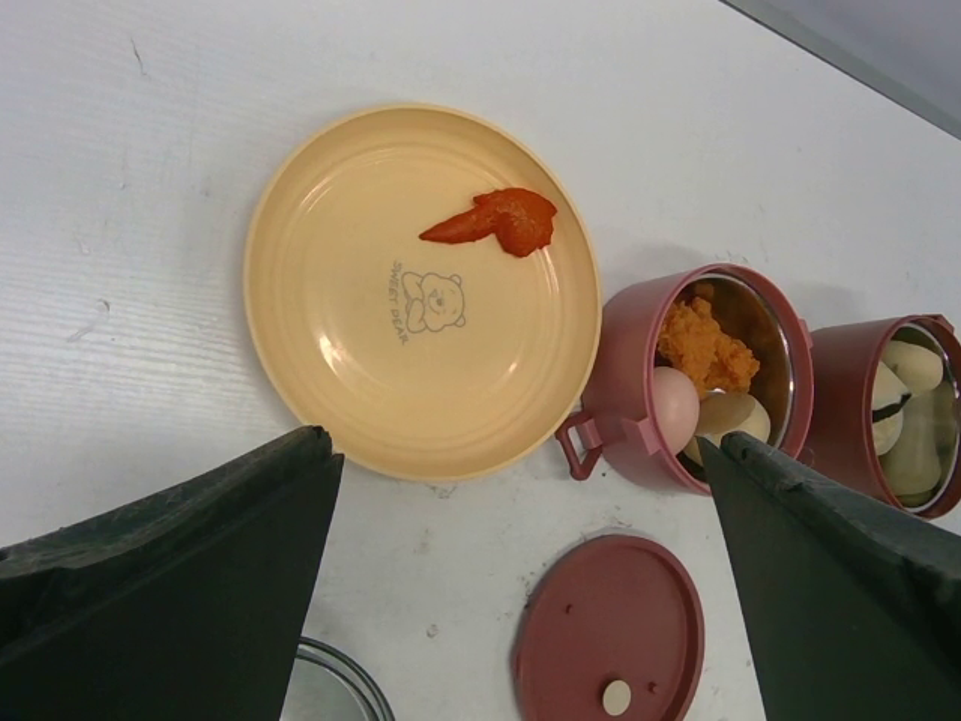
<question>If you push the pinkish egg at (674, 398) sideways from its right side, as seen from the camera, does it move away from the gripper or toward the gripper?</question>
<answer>toward the gripper</answer>
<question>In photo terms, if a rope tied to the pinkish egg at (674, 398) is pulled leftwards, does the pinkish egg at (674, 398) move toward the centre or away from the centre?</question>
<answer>toward the centre</answer>
